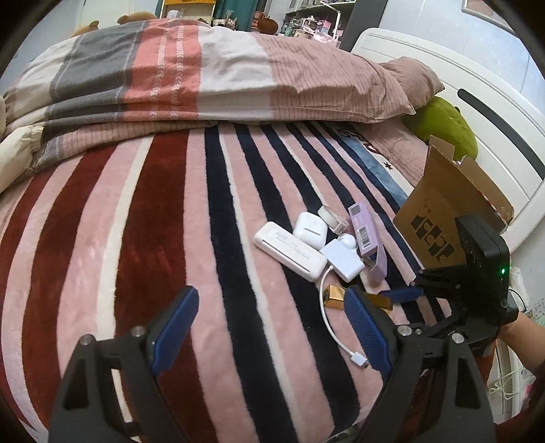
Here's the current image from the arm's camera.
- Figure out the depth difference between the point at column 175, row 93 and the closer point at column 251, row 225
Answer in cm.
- 5.5 centimeters
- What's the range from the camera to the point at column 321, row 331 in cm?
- 18.5 centimeters
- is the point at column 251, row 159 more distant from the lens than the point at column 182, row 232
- yes
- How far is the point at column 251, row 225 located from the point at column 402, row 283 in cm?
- 22.2 centimeters
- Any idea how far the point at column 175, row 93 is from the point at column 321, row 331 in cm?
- 45.0 centimeters
